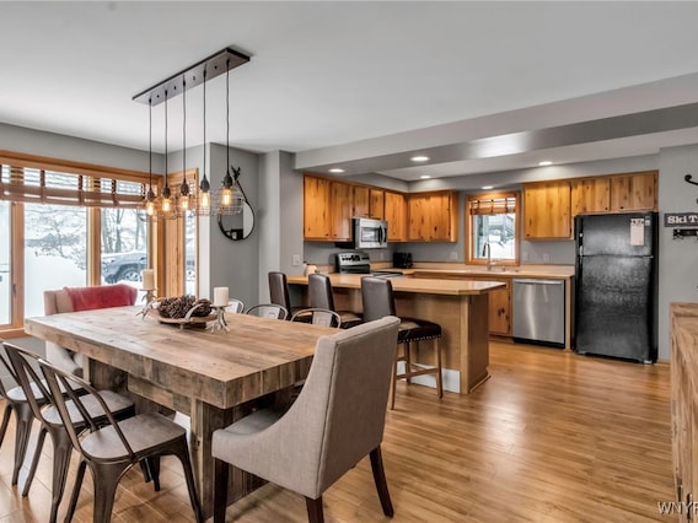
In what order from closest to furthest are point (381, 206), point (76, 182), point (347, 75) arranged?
point (347, 75) < point (76, 182) < point (381, 206)

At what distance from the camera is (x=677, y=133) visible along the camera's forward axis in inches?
156

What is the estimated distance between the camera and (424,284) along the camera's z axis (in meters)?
3.78

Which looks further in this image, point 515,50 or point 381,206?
point 381,206

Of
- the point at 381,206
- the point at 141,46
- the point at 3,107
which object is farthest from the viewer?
the point at 381,206

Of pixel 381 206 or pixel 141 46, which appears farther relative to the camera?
pixel 381 206

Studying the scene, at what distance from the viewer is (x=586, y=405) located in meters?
3.37

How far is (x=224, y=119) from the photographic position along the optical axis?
3.51 m

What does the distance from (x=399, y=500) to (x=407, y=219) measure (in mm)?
5292

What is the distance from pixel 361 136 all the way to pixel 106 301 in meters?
2.86

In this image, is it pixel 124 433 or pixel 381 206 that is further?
pixel 381 206

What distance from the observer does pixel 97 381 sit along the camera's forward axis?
8.47ft

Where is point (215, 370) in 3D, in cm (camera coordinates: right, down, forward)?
(-54, 44, 167)

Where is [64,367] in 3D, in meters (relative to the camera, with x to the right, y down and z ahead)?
(-2.04, 0.76, 2.95)

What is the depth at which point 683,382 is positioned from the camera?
58.3 inches

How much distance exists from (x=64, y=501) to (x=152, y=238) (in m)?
3.15

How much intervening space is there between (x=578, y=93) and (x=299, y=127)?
2.19 metres

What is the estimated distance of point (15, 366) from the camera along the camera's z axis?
6.08 feet

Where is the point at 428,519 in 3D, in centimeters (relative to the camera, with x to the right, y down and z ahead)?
(37, 120, 196)

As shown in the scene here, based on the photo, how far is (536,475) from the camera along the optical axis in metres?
2.33

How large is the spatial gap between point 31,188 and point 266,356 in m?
3.26

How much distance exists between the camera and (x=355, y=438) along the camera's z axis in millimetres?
1737

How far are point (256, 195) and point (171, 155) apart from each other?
3.52 feet
